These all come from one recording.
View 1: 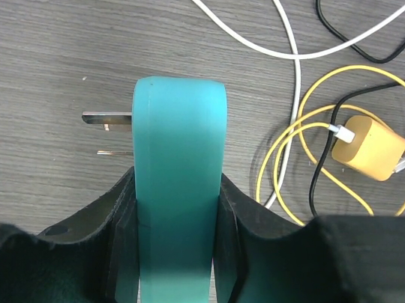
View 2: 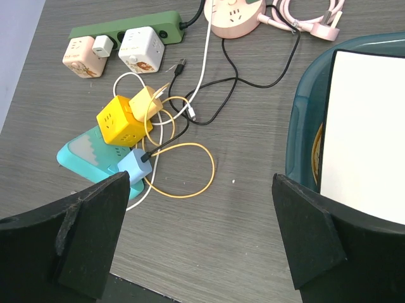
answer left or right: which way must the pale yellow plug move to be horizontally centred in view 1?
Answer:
Left
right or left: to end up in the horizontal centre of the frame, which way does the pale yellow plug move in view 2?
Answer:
Right
